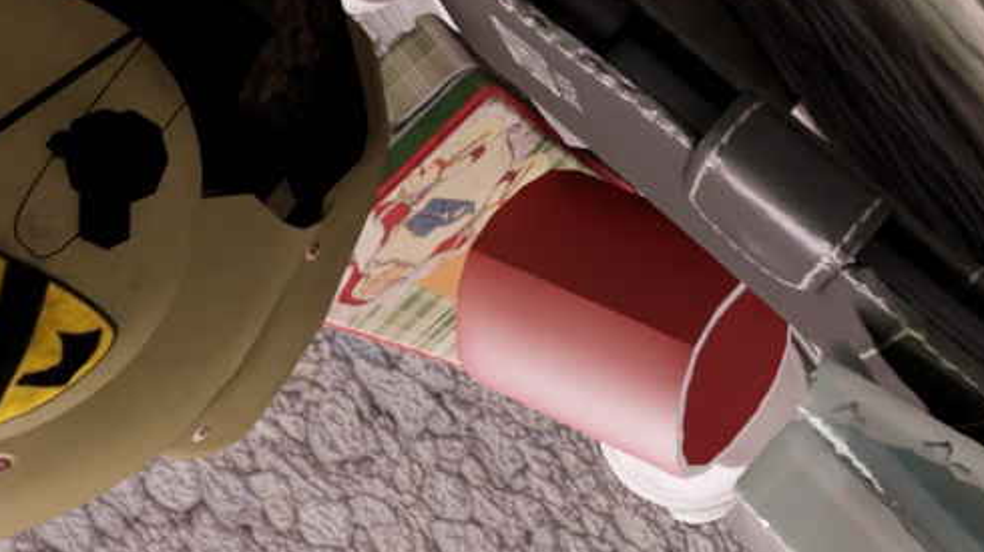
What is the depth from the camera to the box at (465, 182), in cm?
72.3
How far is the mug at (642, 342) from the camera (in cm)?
69.0
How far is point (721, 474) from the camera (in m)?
0.848
